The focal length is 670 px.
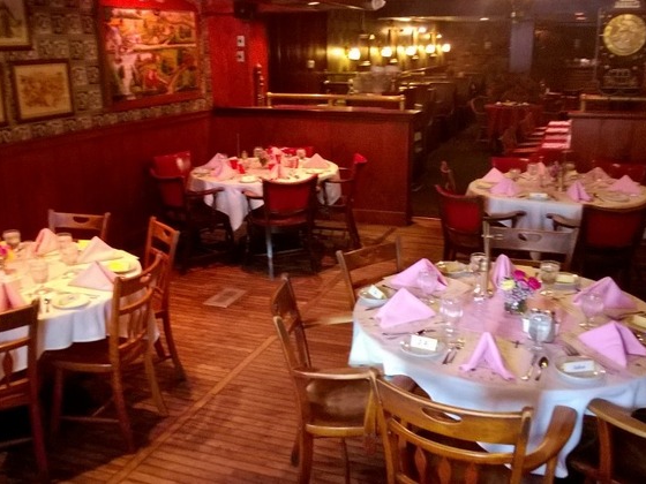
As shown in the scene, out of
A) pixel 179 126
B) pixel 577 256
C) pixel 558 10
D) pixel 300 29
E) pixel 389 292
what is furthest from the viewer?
pixel 558 10

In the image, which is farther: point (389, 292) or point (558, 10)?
point (558, 10)

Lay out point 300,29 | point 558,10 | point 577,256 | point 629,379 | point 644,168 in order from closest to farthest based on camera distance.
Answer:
point 629,379
point 577,256
point 644,168
point 300,29
point 558,10

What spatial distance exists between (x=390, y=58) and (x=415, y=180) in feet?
26.4

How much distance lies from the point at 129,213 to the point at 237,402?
3627 millimetres

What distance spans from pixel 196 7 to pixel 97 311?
18.6 ft

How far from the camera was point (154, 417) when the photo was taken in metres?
3.99

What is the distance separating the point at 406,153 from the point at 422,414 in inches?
230

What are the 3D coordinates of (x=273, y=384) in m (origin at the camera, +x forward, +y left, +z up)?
(4.34, 0.32, -0.92)

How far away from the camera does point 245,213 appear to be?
636cm

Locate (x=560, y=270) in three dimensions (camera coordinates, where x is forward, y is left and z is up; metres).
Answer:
(3.81, -1.34, -0.16)

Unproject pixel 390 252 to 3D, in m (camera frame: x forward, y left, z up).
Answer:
(3.91, -0.39, -0.06)

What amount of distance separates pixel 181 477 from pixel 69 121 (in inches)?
159

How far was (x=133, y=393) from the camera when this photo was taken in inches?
168

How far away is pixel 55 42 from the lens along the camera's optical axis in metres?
6.08

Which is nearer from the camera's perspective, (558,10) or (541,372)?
(541,372)

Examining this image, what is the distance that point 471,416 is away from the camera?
2105 mm

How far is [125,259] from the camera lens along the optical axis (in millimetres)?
4076

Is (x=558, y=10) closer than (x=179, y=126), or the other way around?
(x=179, y=126)

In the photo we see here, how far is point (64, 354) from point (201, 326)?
1.70 metres

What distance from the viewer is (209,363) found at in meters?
4.65

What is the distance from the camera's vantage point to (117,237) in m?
7.02

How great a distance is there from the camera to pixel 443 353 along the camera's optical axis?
275 cm
